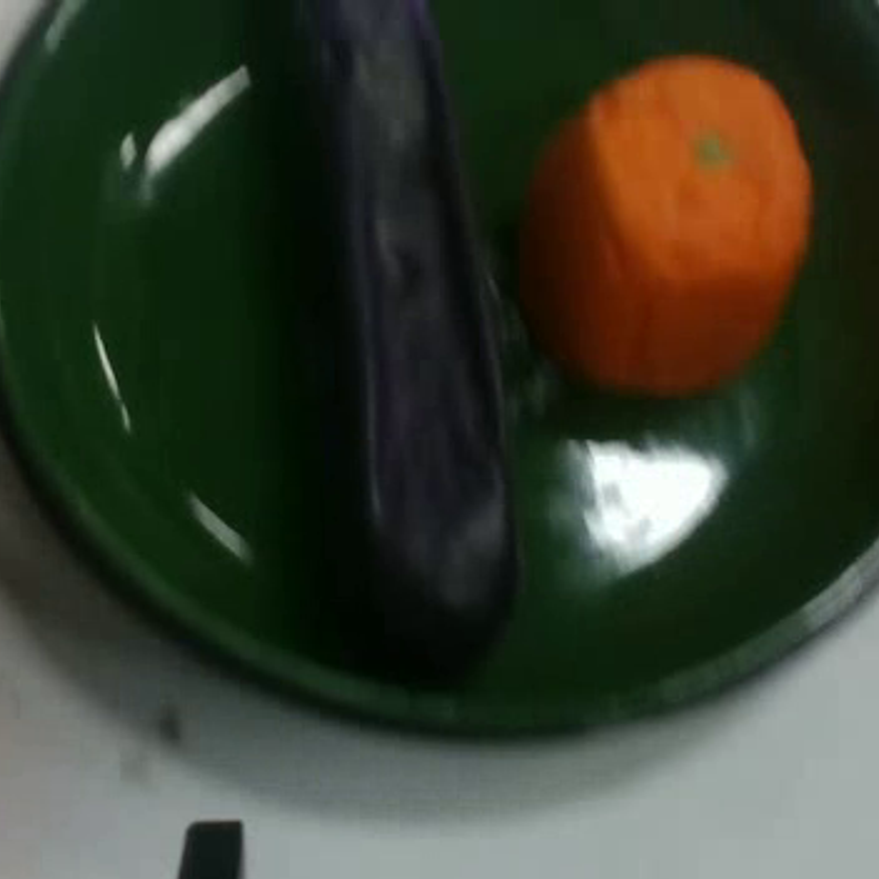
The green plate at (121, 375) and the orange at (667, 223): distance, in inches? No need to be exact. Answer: Looks like 5 in.
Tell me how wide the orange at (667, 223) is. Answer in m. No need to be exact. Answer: 0.06 m or so.
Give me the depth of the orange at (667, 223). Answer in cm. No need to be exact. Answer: 31 cm, roughly.
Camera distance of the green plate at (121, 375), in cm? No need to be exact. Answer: 34 cm, roughly.
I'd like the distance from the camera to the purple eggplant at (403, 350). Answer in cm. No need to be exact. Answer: Approximately 31 cm.
